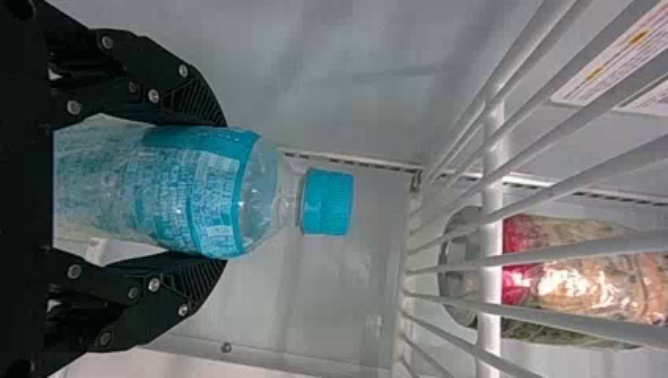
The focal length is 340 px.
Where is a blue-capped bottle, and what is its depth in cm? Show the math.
Pixel: (192, 189)
Edge pixels: (203, 254), (205, 126)
Size in pixels = √((205 − 203)² + (254 − 126)²) = 128 px
Actual size ≈ 5.8 cm
Distance from the camera = focal length × actual size / size in pixels = 340 × 5.8 / 128 = 15.4 cm
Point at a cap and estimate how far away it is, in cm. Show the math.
Pixel: (328, 185)
Edge pixels: (325, 233), (329, 172)
Size in pixels = √((329 − 325)² + (233 − 172)²) = 61 px
Actual size ≈ 3.0 cm
Distance from the camera = focal length × actual size / size in pixels = 340 × 3.0 / 61 = 16.7 cm
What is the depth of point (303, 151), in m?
0.315
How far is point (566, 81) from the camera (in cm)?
10.0
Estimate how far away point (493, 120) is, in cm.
15.1
